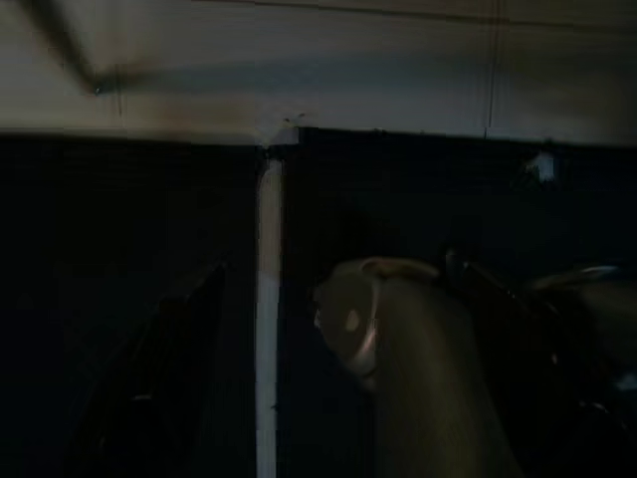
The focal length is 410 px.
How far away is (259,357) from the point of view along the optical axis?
69.0 centimetres

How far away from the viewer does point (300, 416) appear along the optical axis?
71.2 cm

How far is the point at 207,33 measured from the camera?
0.598 metres

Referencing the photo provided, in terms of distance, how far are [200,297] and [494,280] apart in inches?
2.69

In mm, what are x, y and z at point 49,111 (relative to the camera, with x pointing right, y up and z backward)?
(-403, 188, -595)

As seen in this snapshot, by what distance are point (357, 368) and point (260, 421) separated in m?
0.485

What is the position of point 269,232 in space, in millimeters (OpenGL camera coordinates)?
(-86, 9, -656)

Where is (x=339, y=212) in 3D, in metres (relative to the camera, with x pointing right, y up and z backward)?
(0.028, 0.041, -0.660)

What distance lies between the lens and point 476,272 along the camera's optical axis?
10.4cm

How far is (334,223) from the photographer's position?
0.662 metres

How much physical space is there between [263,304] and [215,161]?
24.3 centimetres

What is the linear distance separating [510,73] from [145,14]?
1.852 ft

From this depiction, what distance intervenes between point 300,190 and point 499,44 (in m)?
0.393

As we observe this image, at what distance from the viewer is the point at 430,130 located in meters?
0.652

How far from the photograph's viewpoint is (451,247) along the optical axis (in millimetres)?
679

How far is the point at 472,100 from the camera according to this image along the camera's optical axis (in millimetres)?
651

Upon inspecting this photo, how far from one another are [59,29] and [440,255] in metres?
0.591

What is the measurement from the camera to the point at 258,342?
68.6cm
